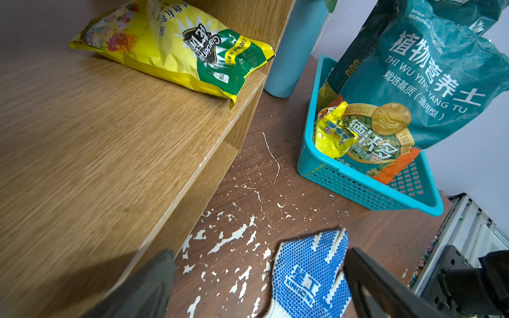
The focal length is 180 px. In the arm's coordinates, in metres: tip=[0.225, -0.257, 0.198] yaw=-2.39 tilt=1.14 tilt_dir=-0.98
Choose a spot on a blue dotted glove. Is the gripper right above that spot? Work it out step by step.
Blue dotted glove: pixel (310, 289)
Spot straight below the gripper: (212, 282)
Error right in the picture ≈ 0.140 m
Error up in the picture ≈ -0.007 m
Picture right, in the arm's axes = (cos(yaw), sin(yaw)) = (cos(-2.39), sin(-2.39)) = (-0.731, -0.683)
Picture up, in the arm's axes = (-sin(yaw), cos(yaw)) = (0.683, -0.731)
Move = error right · picture right + error up · picture up = 0.140 · (-0.731, -0.683) + (-0.007) · (0.683, -0.731) = (-0.107, -0.091) m
New position = tip + move = (0.225, -0.257) + (-0.107, -0.091) = (0.118, -0.348) m
Distance to move = √((-0.107)² + (-0.091)²) = 0.140 m
Lined up (within 0.02 m)? 0.140 ≥ 0.02, so no
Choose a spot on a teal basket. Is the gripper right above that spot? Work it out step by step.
Teal basket: pixel (412, 191)
Spot straight below the gripper: (212, 282)
Error right in the picture ≈ 0.355 m
Error up in the picture ≈ 0.138 m
Picture right, in the arm's axes = (cos(yaw), sin(yaw)) = (cos(-2.39), sin(-2.39)) = (-0.731, -0.683)
Picture up, in the arm's axes = (-sin(yaw), cos(yaw)) = (0.683, -0.731)
Move = error right · picture right + error up · picture up = 0.355 · (-0.731, -0.683) + 0.138 · (0.683, -0.731) = (-0.165, -0.343) m
New position = tip + move = (0.225, -0.257) + (-0.165, -0.343) = (0.060, -0.600) m
Distance to move = √((-0.165)² + (-0.343)²) = 0.381 m
Lined up (within 0.02 m)? 0.381 ≥ 0.02, so no
